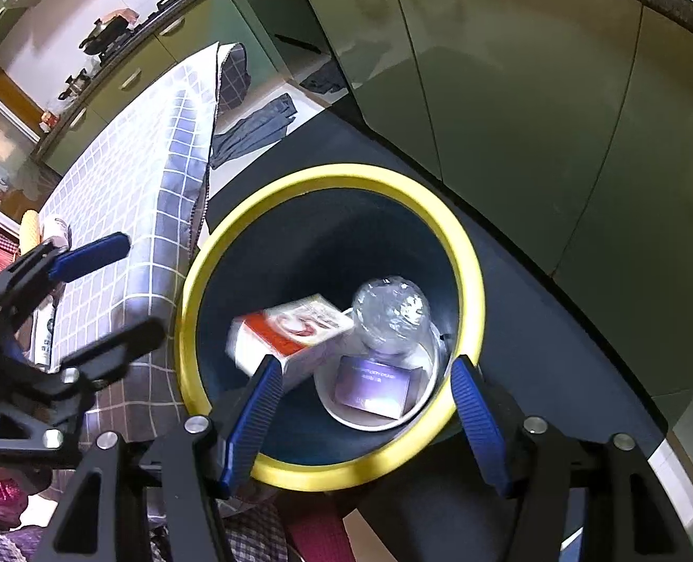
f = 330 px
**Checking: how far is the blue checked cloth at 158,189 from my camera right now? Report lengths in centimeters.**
26.6

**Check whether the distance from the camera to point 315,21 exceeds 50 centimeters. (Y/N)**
Y

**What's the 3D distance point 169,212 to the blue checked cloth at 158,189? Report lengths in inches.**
1.2

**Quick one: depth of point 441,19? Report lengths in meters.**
0.372

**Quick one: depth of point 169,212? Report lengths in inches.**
10.5

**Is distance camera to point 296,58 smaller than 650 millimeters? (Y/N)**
N

